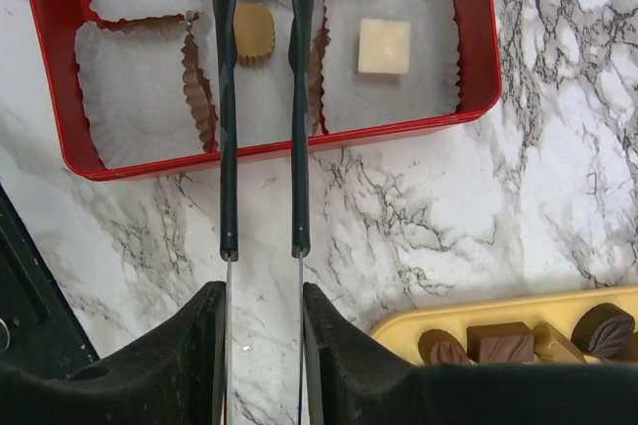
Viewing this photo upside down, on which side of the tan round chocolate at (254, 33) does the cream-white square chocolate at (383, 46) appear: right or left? Left
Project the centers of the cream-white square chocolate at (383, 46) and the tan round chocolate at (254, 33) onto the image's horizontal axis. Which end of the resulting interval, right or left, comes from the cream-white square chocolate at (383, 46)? Right
